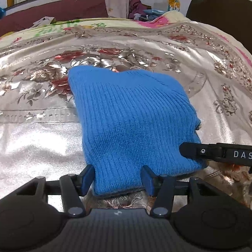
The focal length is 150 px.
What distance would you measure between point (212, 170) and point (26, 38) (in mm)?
1039

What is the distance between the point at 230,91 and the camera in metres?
0.36

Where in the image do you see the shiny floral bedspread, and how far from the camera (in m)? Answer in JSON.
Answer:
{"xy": [20, 140], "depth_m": 0.179}

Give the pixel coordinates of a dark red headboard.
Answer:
(68, 11)

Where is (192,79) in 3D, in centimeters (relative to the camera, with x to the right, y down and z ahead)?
(18.3, -13.0, 35.2)

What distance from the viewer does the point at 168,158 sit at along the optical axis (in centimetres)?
15.9

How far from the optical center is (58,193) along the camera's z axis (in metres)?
0.09

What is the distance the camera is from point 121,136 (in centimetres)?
15.7

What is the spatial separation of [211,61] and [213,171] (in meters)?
0.51

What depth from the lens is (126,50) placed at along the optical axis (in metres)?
0.43

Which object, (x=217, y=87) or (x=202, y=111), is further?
(x=217, y=87)

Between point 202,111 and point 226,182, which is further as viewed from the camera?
point 202,111

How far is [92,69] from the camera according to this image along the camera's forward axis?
0.26m

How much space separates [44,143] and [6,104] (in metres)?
0.15

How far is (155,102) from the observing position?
0.632 ft

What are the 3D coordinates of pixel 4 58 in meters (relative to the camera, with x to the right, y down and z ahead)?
(-0.416, -0.249, 0.331)

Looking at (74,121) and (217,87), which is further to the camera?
(217,87)

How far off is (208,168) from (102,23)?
3.234 feet

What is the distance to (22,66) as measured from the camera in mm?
321

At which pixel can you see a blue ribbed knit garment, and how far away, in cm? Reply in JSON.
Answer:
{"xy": [132, 124], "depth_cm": 16.4}
